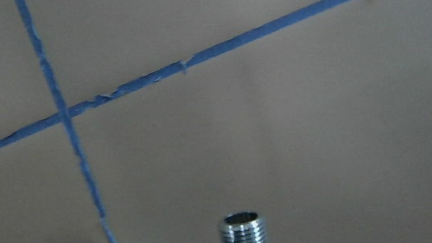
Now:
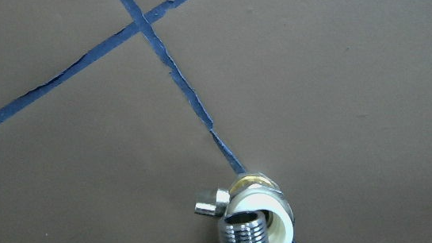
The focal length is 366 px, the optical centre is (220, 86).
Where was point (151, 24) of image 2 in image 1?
[71, 118]
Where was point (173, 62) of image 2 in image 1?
[82, 154]
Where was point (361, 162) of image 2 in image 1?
out of view
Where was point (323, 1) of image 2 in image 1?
[219, 130]
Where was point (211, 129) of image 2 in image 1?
[102, 218]
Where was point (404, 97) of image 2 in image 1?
[272, 233]
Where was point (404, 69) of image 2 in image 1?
[278, 208]
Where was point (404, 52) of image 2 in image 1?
[282, 193]
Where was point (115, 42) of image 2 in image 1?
[40, 127]
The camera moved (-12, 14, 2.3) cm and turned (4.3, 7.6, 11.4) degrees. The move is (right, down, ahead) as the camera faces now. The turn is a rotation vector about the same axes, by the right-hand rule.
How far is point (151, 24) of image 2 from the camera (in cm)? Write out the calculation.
Match in image 1: (71, 118)
Lens distortion: small
Without the rotation = (71, 118) rotated by (-4.3, -7.6, -11.4) degrees = (22, 185)
Shift in y = 185 − 24 = 161 px
Pixels from centre = 185 − 86 = 99 px
Depth = (focal length × move down − pixels from centre × move ahead) ÷ shift = (366 × 14 − 99 × 2.3) ÷ 161 = (5124 − 227.7) ÷ 161 = 4896.3 ÷ 161 = 30.4 cm
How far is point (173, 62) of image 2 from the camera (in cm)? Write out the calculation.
Match in image 1: (82, 154)
Lens distortion: small
Without the rotation = (82, 154) rotated by (-4.3, -7.6, -11.4) degrees = (41, 221)
Shift in y = 221 − 62 = 159 px
Pixels from centre = 221 − 86 = 135 px
Depth = (focal length × move down − pixels from centre × move ahead) ÷ shift = (366 × 14 − 135 × 2.3) ÷ 159 = (5124 − 310.5) ÷ 159 = 4813.5 ÷ 159 = 30.3 cm
